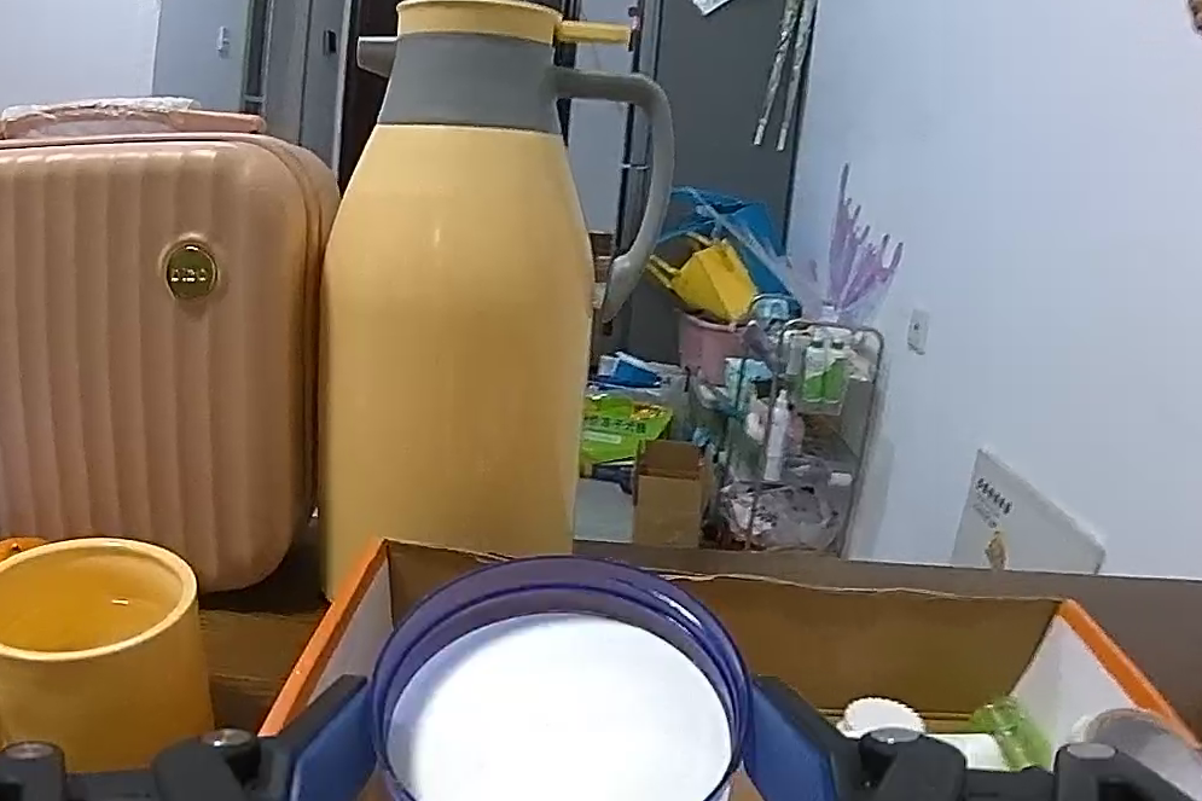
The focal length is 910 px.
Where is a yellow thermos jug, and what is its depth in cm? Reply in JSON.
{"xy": [451, 321], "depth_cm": 40.4}
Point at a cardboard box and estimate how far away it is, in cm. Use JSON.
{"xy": [809, 605], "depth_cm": 39.2}
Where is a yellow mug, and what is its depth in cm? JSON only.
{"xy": [87, 662], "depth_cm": 26.7}
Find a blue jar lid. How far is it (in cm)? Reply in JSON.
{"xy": [558, 719], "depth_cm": 15.2}
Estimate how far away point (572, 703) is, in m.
0.15
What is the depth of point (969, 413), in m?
1.54
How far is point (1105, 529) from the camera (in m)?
1.09
